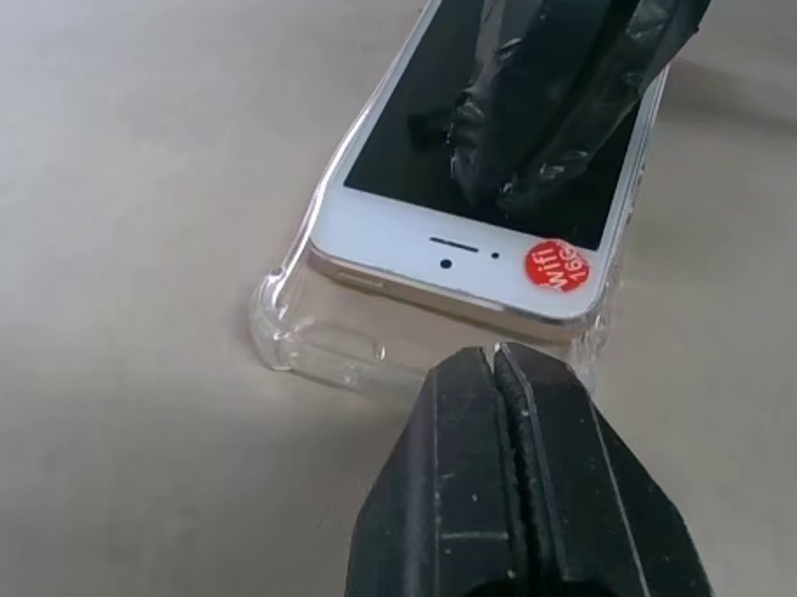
Q1. If the arm is centered on the white smartphone at 399,233 and needs to be centered on the small red sticker at 554,264, does it move right or left in the camera view?
A1. Right

Q2. Which edge should a side-to-side scan start from, right or left, if the small red sticker at 554,264 is meant to come after the white smartphone at 399,233?
A2. Left

